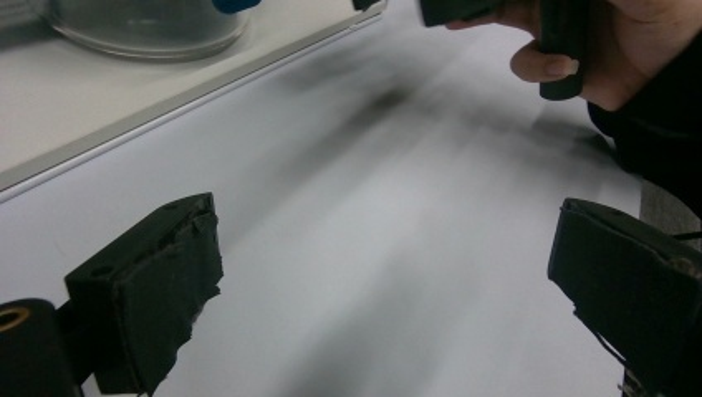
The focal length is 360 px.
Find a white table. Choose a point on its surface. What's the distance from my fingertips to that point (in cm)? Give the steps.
Where the fingertips would meet: pixel (381, 222), depth ≈ 11.4 cm
White table: pixel (373, 248), depth ≈ 18.7 cm
Forward = object depth − fingertip depth = 18.7 − 11.4 = 7.3 cm
Right of the fingertips ≈ 0.2 cm
Down from the fingertips ≈ 1.9 cm
Distance = √(forward² + right² + down²) = √(7.3² + 0.2² + 1.9²) = 7.5 cm
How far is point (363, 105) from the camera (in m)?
0.259
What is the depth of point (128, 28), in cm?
22.4
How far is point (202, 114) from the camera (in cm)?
21.5
